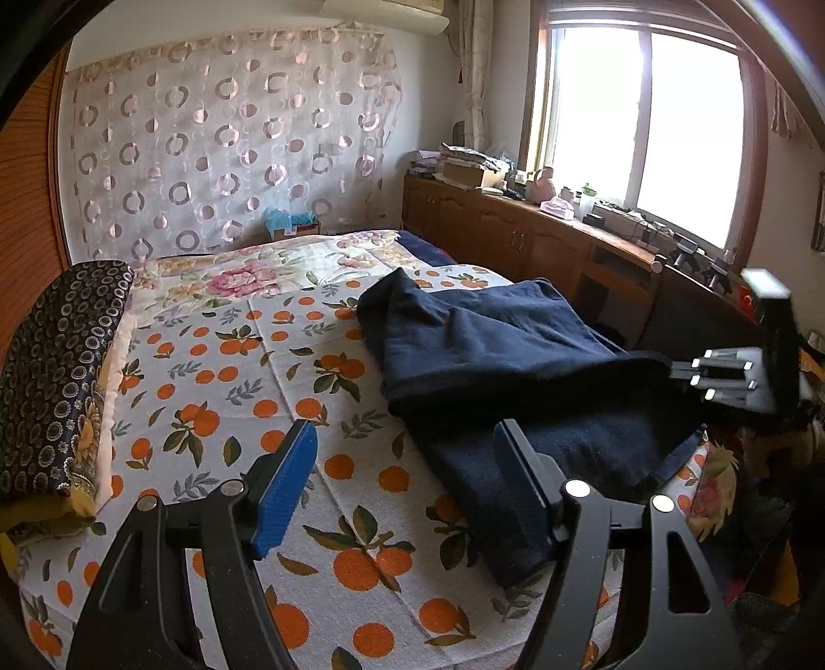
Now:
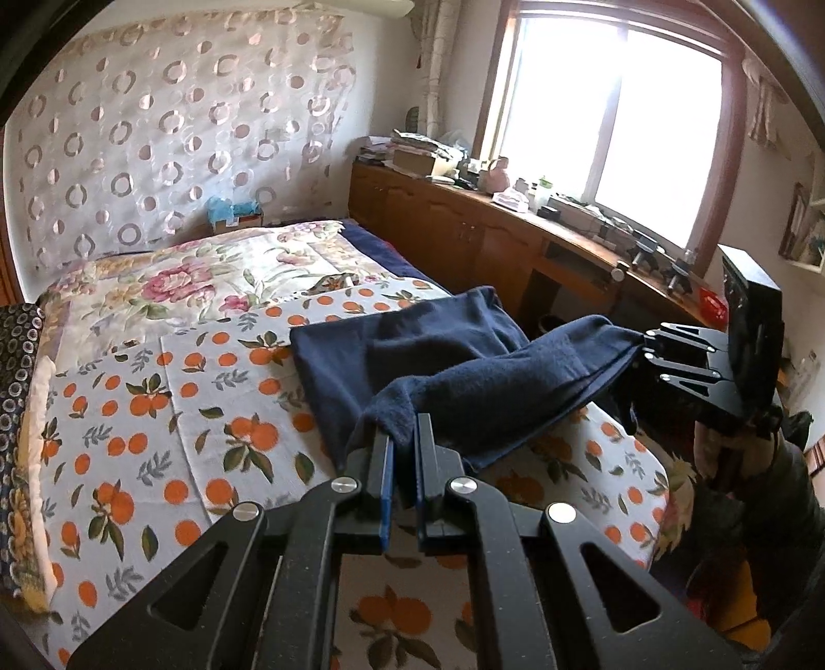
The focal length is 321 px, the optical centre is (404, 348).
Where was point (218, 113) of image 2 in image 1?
[272, 127]
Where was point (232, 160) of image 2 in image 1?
[287, 173]
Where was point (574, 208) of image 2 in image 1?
[617, 214]
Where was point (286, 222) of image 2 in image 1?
[343, 232]
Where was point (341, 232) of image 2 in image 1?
[397, 240]
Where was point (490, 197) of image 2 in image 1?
[538, 206]
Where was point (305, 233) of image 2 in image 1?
[363, 241]
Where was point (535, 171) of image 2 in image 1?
[579, 180]
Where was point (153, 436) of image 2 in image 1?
[244, 368]
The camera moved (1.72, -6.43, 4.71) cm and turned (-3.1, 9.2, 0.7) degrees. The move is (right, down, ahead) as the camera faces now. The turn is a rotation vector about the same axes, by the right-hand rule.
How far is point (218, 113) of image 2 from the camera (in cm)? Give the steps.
In image 1: (272, 127)
Lens distortion: too large to triangulate
Depth by eye: about 116.6 cm
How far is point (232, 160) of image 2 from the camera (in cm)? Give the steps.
In image 1: (287, 173)
Lens distortion: too large to triangulate
Depth by eye: about 141.0 cm
